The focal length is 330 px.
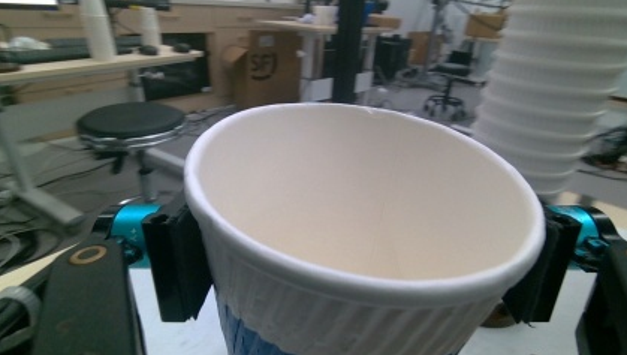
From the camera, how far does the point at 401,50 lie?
4.14m

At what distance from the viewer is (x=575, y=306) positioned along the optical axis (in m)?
0.31

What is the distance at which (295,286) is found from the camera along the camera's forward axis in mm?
53

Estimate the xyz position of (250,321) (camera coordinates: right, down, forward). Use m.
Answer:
(-0.013, 0.029, 0.066)

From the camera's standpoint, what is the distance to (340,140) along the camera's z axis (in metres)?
0.09

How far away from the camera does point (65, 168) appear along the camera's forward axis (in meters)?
1.70

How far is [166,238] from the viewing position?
0.239 ft

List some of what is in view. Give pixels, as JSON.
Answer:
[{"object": "cup", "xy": [356, 223]}]

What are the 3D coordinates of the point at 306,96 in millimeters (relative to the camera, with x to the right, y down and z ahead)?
(-52, -565, 2278)

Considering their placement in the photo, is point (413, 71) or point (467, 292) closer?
point (467, 292)

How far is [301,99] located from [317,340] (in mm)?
2355

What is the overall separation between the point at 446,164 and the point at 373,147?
2.1 cm

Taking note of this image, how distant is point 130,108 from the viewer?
42.97 inches

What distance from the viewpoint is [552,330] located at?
28.5 centimetres

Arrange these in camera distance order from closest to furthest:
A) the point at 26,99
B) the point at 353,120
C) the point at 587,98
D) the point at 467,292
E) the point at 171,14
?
the point at 467,292
the point at 353,120
the point at 587,98
the point at 26,99
the point at 171,14

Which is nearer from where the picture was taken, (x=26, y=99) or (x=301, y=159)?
(x=301, y=159)

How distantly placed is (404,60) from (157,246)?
462.8 cm

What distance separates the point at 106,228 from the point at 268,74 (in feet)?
8.56
